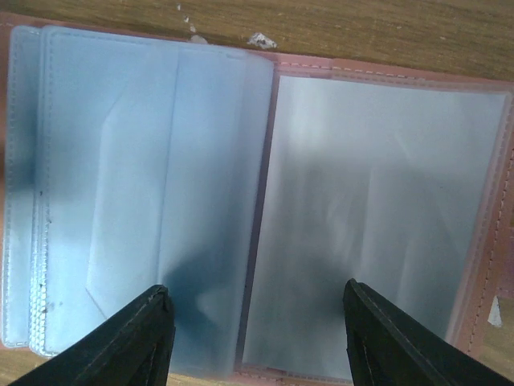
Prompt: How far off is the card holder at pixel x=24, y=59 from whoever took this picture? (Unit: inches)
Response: I'd say 3.7in.

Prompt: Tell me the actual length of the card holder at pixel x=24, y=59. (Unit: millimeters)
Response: That's around 101mm.

